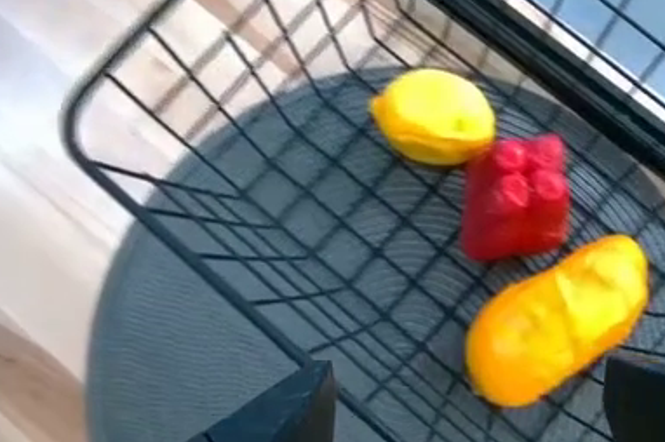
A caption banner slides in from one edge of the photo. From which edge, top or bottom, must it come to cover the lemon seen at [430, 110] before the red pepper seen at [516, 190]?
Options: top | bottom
top
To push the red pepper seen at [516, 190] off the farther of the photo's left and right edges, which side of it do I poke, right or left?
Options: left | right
right
